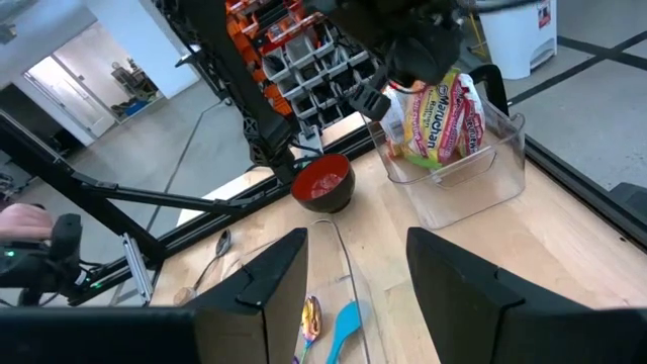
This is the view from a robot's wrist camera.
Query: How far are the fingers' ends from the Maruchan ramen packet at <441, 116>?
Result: About 0.404 metres.
